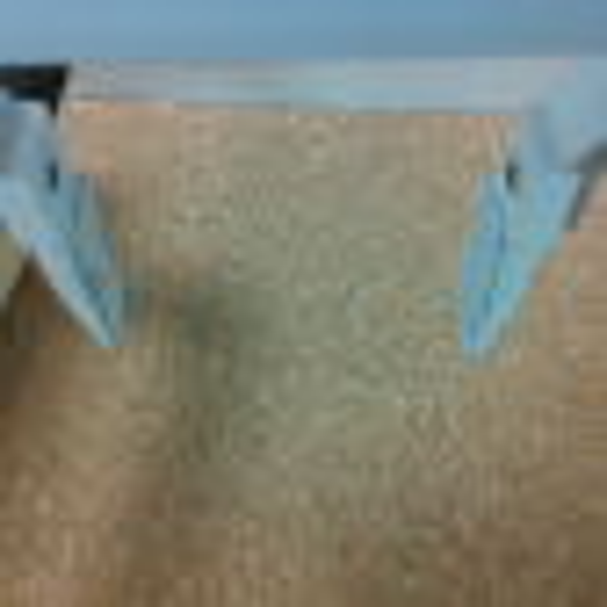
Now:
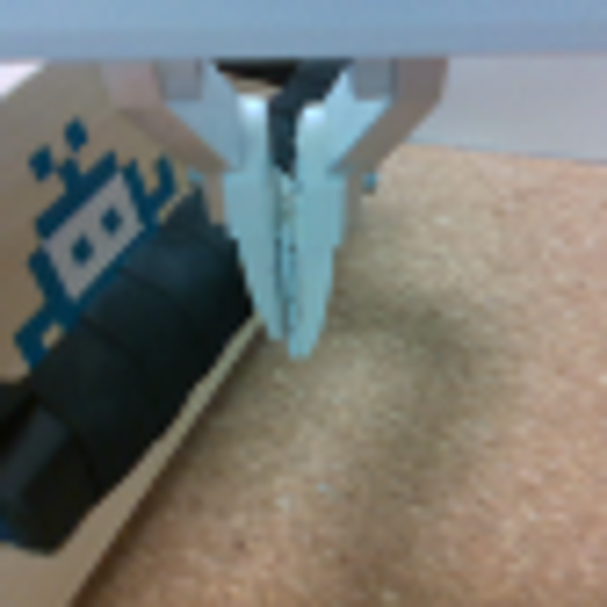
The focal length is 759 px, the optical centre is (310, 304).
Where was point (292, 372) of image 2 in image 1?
out of view
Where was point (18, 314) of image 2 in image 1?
out of view
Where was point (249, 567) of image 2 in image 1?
out of view
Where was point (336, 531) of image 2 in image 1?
out of view
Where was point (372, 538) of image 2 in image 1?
out of view
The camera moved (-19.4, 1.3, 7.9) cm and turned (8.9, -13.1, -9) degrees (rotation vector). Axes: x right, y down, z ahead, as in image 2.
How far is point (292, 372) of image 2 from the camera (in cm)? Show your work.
In image 1: out of view, so can't triangulate
Estimated depth ≈ 35.4 cm
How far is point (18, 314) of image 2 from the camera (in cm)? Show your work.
In image 1: out of view, so can't triangulate
Estimated depth ≈ 18.3 cm
